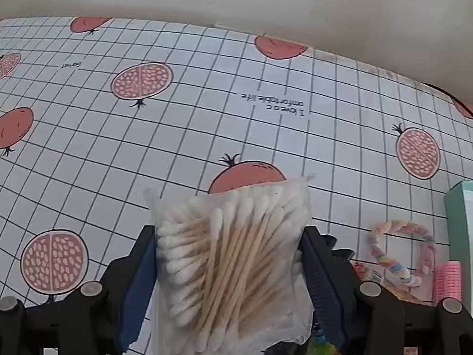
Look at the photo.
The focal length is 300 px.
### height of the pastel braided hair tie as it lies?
About 2.2 cm.

